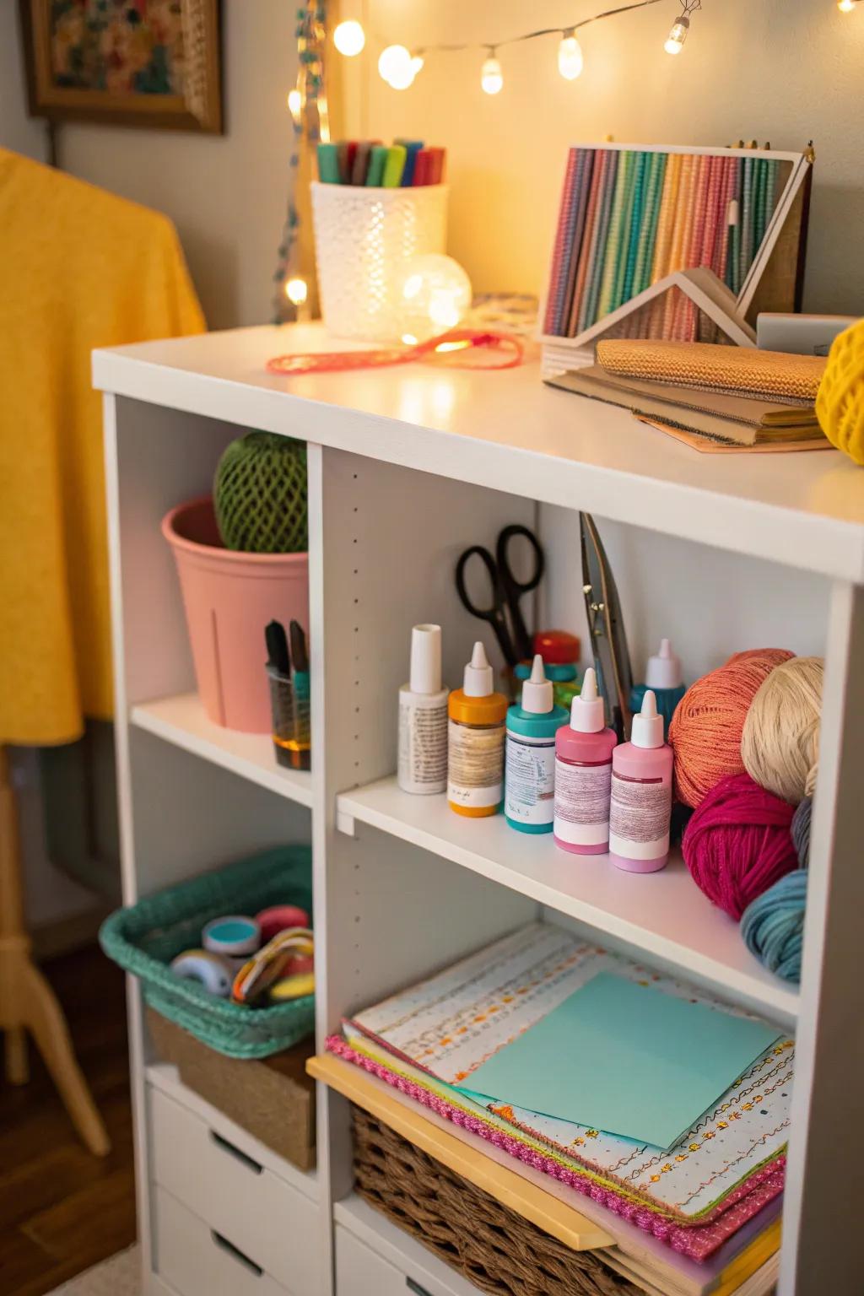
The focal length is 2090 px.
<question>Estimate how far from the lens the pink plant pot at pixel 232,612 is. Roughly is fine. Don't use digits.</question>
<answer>One hundred fifty-six centimetres.</answer>
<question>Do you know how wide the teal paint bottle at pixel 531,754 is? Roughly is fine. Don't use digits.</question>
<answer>Three centimetres.</answer>
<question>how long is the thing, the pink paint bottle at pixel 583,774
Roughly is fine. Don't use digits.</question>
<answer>Twelve centimetres.</answer>
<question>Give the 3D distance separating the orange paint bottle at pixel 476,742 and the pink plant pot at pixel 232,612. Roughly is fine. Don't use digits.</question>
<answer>Twenty-six centimetres.</answer>
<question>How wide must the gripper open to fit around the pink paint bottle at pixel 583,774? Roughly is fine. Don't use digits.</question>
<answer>Four centimetres.</answer>
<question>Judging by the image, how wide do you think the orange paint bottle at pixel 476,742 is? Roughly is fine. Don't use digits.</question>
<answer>Four centimetres.</answer>
